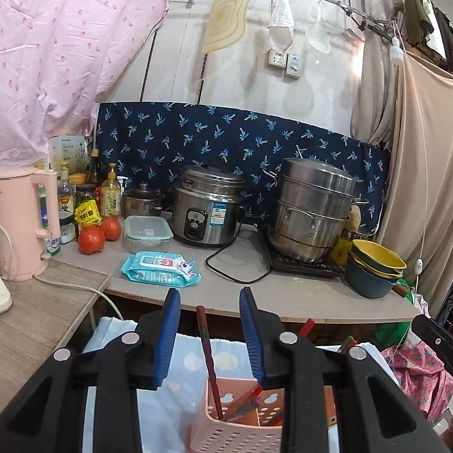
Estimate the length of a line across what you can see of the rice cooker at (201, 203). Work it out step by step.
Actual size ≈ 23.6 cm
Endpoints: (173, 201), (240, 208)
Apparent size = sqrt((240 - 173)^2 + (208 - 201)^2) = 67 px
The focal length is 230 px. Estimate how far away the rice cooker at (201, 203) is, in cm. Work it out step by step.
Depth = focal length * actual size / apparent size = 230 * 23.6 / 67 = 81.0 cm
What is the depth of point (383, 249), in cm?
75.0
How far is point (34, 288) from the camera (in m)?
0.405
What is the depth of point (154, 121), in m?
0.940
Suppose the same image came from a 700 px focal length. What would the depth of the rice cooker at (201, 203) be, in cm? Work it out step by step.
Depth = focal length * actual size / apparent size = 700 * 23.6 / 67 = 246.6 cm
